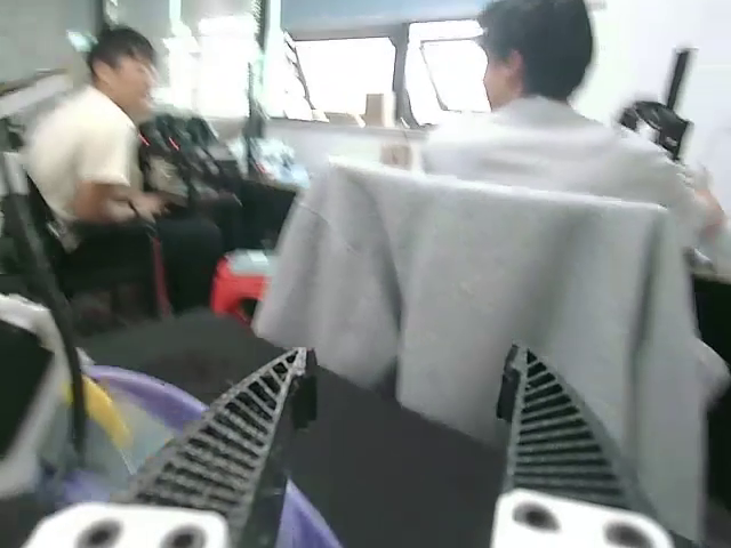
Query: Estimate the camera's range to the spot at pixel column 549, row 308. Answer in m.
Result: 0.538 m.
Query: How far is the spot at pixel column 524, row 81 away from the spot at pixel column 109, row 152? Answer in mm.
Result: 1243 mm.
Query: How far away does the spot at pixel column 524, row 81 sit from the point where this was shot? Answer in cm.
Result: 75.9 cm.
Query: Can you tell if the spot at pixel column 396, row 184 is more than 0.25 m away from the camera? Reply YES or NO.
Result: YES.
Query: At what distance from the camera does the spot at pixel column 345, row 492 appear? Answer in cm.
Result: 41.0 cm.
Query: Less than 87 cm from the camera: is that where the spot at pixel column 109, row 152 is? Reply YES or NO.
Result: NO.
